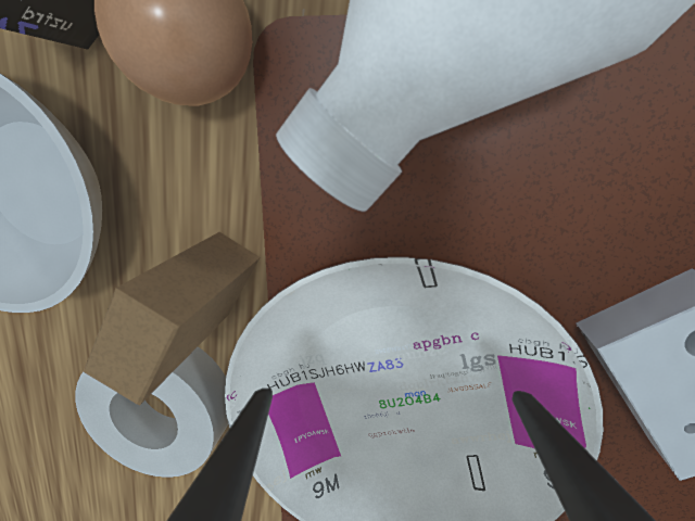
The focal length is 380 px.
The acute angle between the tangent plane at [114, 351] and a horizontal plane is 0 degrees.
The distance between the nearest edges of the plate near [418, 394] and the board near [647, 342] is 0.5 centimetres.
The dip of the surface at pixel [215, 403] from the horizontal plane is 90 degrees.
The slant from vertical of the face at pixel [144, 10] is 81 degrees.
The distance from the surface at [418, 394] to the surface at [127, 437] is 13.0 centimetres.
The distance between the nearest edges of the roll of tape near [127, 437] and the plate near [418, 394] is 0.8 centimetres.
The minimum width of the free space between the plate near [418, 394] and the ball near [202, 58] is 6.1 centimetres.
